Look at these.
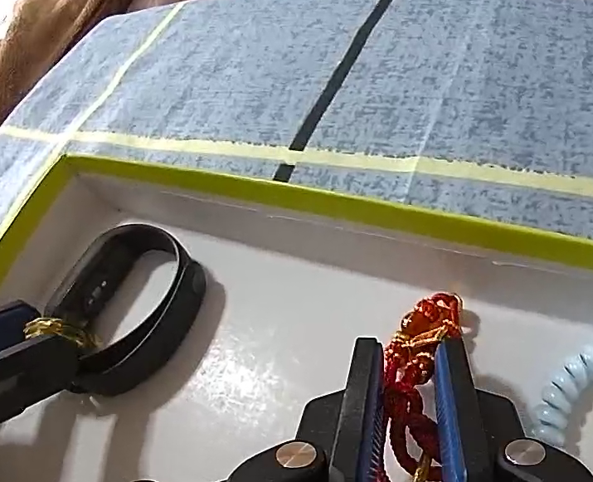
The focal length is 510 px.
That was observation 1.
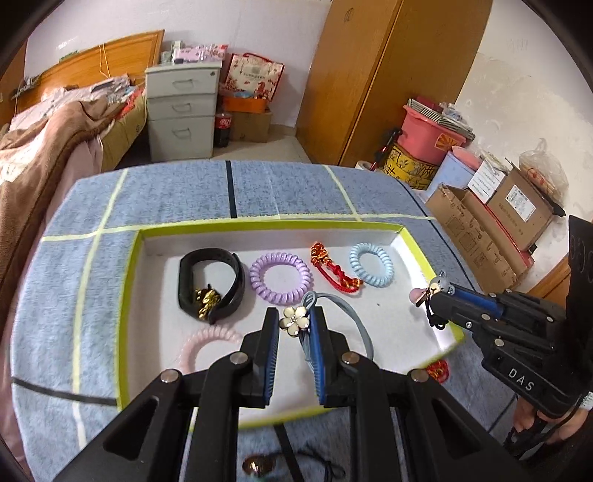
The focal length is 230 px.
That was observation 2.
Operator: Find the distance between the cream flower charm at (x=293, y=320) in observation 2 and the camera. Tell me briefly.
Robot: That's 11.4 centimetres.
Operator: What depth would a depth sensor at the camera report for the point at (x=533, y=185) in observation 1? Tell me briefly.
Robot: 14.9 centimetres from the camera.
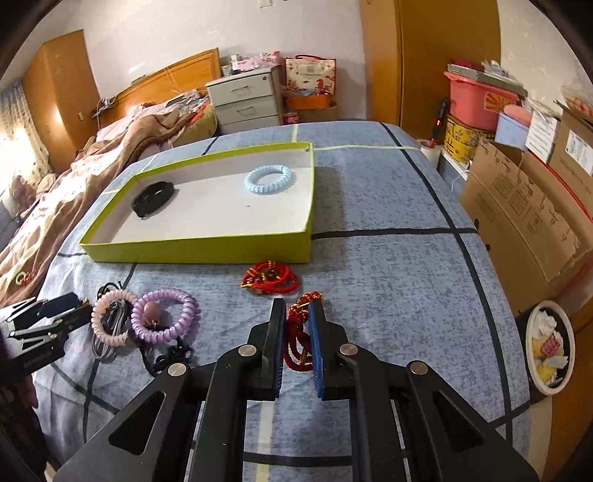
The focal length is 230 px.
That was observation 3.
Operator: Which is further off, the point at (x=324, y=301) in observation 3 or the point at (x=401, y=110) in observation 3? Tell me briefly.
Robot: The point at (x=401, y=110) in observation 3 is the farther one.
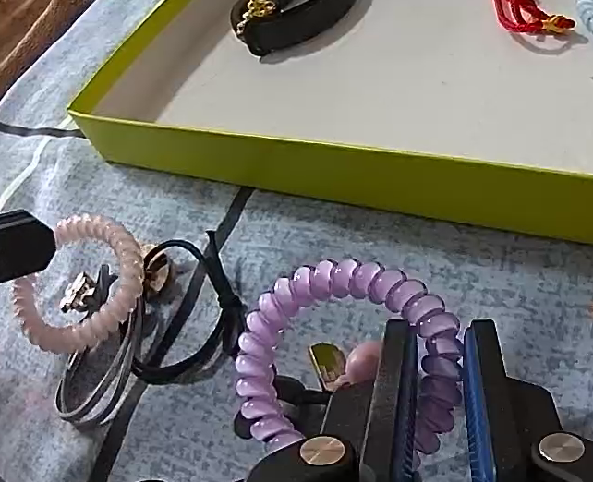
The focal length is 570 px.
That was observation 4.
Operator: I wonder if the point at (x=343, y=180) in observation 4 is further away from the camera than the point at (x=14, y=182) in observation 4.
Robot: No.
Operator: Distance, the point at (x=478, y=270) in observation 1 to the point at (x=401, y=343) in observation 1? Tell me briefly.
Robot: Just about 2.7 centimetres.
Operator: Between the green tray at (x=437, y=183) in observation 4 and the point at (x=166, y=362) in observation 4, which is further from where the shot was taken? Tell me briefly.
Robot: The farther one is the point at (x=166, y=362) in observation 4.
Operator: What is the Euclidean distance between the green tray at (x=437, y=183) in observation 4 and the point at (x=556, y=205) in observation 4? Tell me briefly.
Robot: They're about 3.3 centimetres apart.
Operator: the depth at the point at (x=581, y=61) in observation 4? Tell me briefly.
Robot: 18.1 centimetres, roughly.
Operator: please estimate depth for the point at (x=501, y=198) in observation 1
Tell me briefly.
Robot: Roughly 15.0 centimetres.
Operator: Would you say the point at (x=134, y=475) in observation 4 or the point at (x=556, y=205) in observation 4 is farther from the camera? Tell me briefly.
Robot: The point at (x=134, y=475) in observation 4 is deeper.
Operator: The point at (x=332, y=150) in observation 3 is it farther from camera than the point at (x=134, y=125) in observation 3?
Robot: No.
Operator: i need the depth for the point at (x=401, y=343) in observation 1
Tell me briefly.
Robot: That's 12.6 centimetres.
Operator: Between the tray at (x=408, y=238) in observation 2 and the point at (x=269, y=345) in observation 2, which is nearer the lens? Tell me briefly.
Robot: The point at (x=269, y=345) in observation 2 is in front.
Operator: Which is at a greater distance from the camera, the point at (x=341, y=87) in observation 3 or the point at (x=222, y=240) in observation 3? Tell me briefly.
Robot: The farther one is the point at (x=341, y=87) in observation 3.
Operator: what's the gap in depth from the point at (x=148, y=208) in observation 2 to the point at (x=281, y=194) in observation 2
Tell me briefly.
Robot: Estimated 5.8 centimetres.
